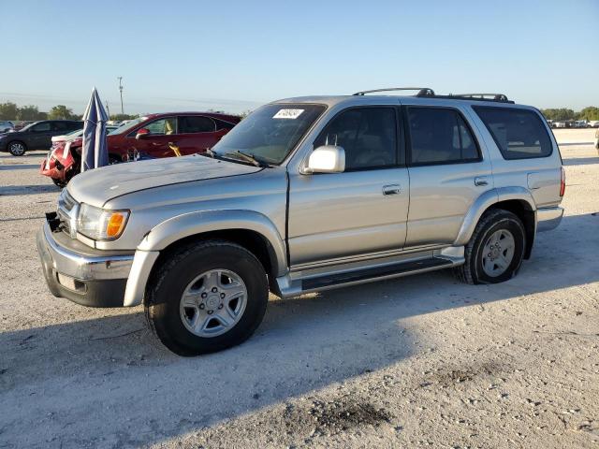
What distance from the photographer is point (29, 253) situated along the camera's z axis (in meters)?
6.31

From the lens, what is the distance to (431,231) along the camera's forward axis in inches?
189

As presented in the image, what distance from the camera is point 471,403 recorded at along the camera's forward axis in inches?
124

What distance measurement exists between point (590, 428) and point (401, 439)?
1084 millimetres

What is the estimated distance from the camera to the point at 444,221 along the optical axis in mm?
4855

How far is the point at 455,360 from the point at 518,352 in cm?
53

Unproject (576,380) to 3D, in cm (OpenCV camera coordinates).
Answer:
(183, 103, 344)

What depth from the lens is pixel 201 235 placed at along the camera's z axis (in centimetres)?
373

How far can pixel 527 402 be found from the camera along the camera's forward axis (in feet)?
10.4

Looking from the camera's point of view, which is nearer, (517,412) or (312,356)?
(517,412)

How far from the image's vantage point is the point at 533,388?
3326mm

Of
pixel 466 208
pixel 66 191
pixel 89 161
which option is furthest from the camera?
pixel 89 161

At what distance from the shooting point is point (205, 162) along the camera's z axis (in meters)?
4.48

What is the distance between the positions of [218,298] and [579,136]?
46.7 m

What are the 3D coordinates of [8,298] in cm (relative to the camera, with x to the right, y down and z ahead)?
(-267, 68, 478)

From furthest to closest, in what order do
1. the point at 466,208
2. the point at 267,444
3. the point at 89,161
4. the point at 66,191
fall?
the point at 89,161 → the point at 466,208 → the point at 66,191 → the point at 267,444

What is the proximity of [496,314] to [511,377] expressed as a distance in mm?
1175

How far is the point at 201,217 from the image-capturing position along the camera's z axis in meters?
3.57

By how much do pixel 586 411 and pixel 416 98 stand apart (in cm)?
298

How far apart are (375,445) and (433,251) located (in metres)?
2.56

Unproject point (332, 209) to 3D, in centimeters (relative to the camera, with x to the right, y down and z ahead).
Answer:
(26, -12, 415)

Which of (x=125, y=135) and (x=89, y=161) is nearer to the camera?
(x=89, y=161)

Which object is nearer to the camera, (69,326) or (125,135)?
(69,326)
